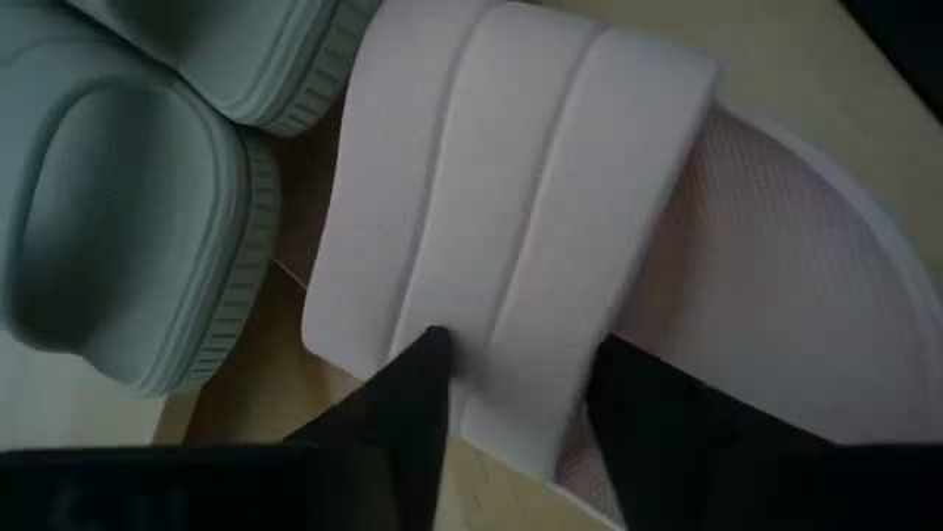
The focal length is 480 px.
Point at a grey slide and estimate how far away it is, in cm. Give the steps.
Pixel: (139, 193)
Opposite edges: (139, 55), (139, 393)
Apparent size = 393 - 55 = 338 px
Actual size ≈ 8.6 cm
Distance from the camera = focal length × actual size / apparent size = 480 × 8.6 / 338 = 12.2 cm
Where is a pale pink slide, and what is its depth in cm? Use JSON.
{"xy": [568, 205], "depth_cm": 8.6}
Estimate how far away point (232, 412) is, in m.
0.208
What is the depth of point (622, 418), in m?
0.083
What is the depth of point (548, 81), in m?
0.085
